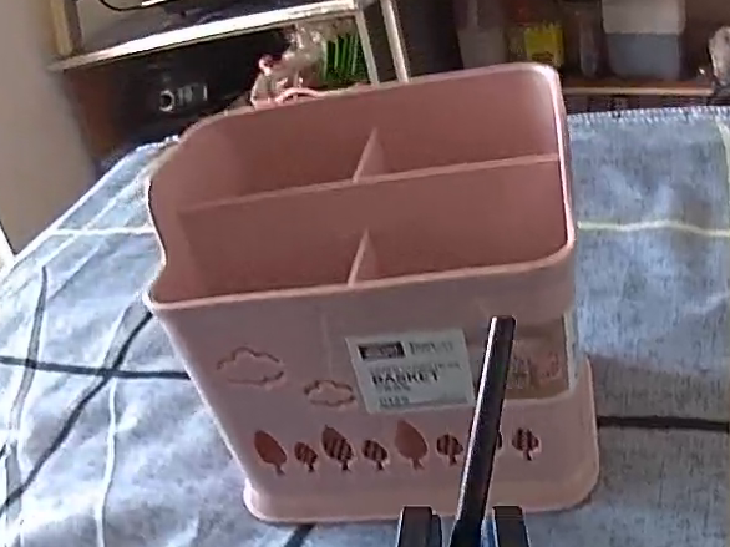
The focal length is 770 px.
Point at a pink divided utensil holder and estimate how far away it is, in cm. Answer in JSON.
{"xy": [343, 242], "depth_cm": 27.1}
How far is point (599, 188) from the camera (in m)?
0.464
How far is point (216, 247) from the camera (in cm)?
27.6
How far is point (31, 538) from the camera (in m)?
0.307
